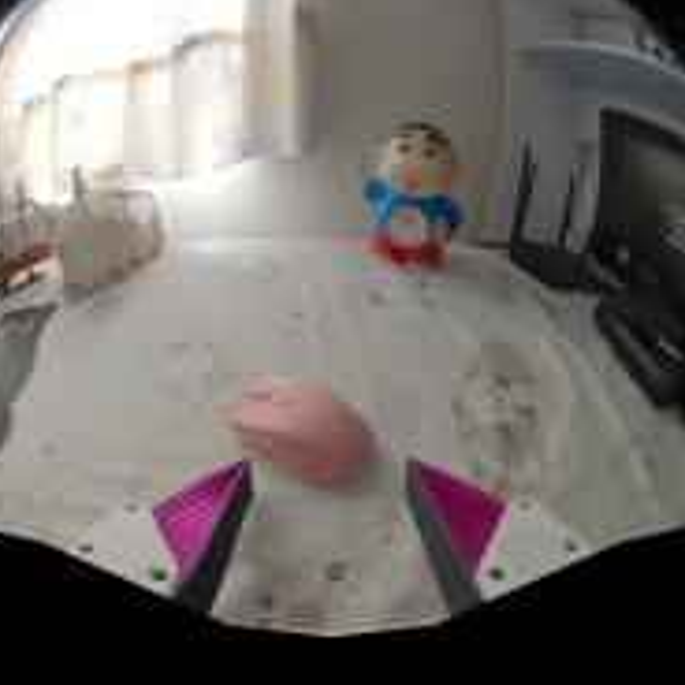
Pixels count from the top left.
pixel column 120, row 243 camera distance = 396 millimeters
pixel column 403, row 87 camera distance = 569 millimeters
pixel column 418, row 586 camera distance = 150 millimeters
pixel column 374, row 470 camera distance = 218 millimeters
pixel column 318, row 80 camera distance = 498 millimeters
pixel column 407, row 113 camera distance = 611 millimeters
